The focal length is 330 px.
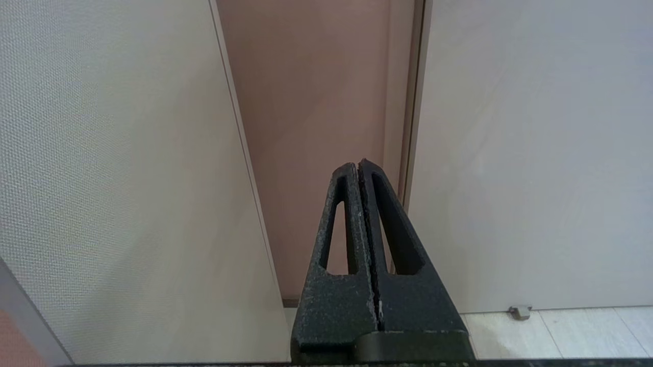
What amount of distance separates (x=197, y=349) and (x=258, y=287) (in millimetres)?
249

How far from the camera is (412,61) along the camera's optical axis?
1.798 ft

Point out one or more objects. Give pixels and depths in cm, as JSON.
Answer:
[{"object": "small door stop", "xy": [519, 310], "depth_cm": 83.2}]

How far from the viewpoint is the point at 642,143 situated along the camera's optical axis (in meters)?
0.57

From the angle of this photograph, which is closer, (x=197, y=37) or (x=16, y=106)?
(x=16, y=106)

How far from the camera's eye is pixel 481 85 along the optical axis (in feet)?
1.74

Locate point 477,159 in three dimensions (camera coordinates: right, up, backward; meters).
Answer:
(0.277, 0.052, -0.604)

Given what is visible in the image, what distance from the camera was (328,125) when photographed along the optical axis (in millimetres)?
643

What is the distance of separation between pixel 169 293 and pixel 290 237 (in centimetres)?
51.3

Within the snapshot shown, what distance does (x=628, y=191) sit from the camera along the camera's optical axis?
2.063 ft

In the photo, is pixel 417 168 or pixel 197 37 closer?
pixel 197 37

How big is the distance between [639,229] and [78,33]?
3.154 feet

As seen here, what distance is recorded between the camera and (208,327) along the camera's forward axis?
0.40 m

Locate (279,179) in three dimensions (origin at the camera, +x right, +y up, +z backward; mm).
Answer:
(-103, 18, -726)

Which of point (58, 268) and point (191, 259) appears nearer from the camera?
point (58, 268)

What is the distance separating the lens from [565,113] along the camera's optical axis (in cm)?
54.7

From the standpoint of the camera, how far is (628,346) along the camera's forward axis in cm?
75.8

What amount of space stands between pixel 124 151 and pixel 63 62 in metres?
0.07
